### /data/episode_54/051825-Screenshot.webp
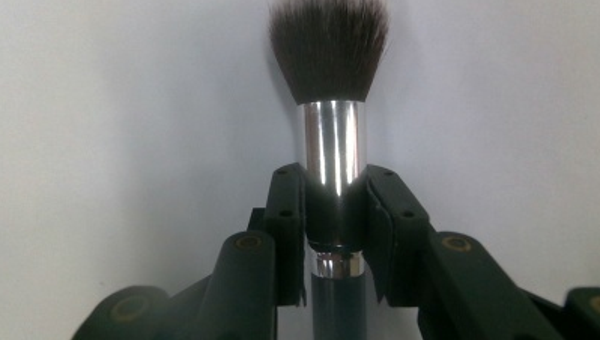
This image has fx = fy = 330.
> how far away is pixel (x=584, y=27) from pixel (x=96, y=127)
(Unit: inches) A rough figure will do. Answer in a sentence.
The real-world distance between pixel (x=96, y=127) and pixel (x=584, y=27) is approximately 6 inches.
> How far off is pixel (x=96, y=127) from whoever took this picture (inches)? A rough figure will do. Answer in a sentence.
The depth of pixel (x=96, y=127) is 4 inches.
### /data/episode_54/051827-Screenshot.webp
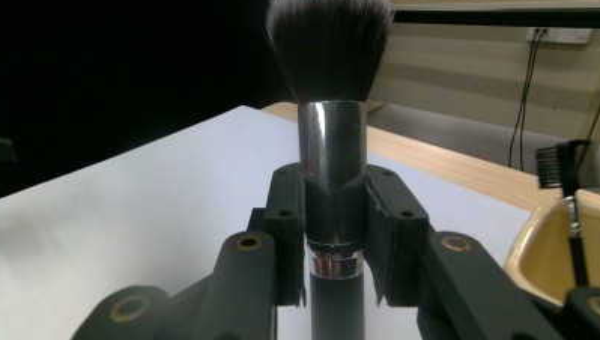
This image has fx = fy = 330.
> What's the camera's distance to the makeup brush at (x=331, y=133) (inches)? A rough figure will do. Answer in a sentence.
In camera coordinates, the makeup brush at (x=331, y=133) has a depth of 3 inches.
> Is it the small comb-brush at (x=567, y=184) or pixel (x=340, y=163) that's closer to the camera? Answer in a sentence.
Depth-wise, of the small comb-brush at (x=567, y=184) and pixel (x=340, y=163), the nearer is pixel (x=340, y=163).
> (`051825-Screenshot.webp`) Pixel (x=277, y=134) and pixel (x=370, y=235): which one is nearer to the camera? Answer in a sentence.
Of pixel (x=277, y=134) and pixel (x=370, y=235), the one in front from the camera's view is pixel (x=370, y=235).
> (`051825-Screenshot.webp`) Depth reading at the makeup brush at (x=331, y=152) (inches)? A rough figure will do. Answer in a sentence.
The image puts the makeup brush at (x=331, y=152) at a depth of 3 inches.
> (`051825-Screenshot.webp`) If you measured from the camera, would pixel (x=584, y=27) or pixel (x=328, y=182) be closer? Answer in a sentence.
For pixel (x=584, y=27) versus pixel (x=328, y=182), closer to the camera is pixel (x=328, y=182).
